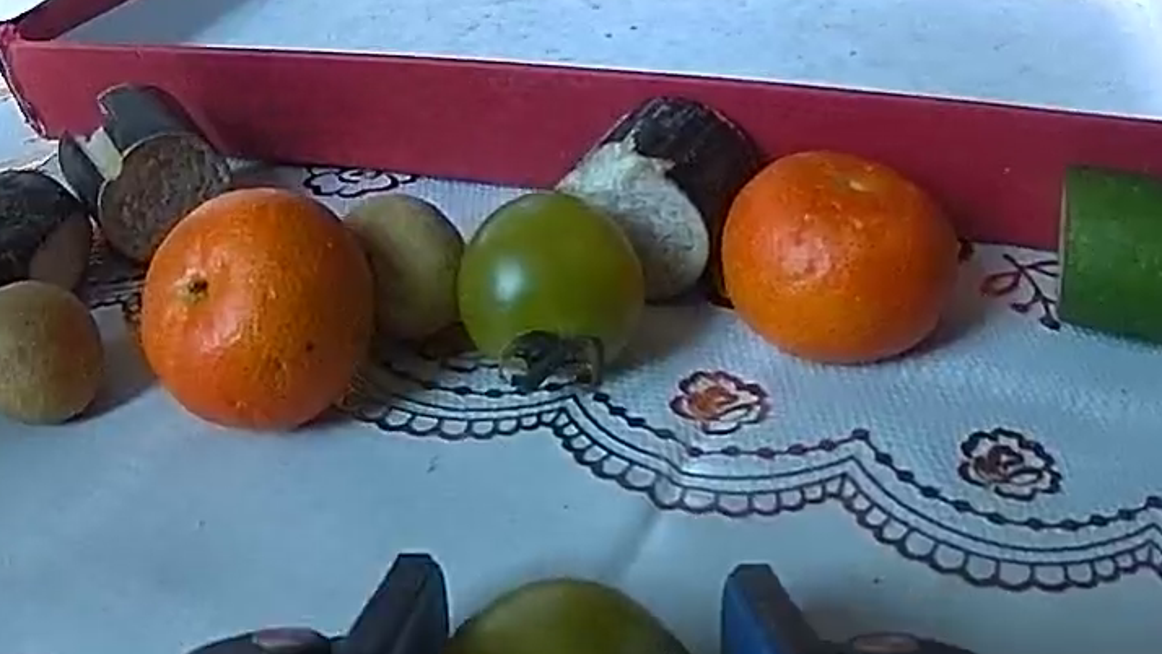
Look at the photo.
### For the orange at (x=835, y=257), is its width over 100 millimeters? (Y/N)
N

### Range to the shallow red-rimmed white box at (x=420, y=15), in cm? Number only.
38.8

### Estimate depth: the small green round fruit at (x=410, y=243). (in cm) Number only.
22.8

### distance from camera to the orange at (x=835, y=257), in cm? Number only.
21.1

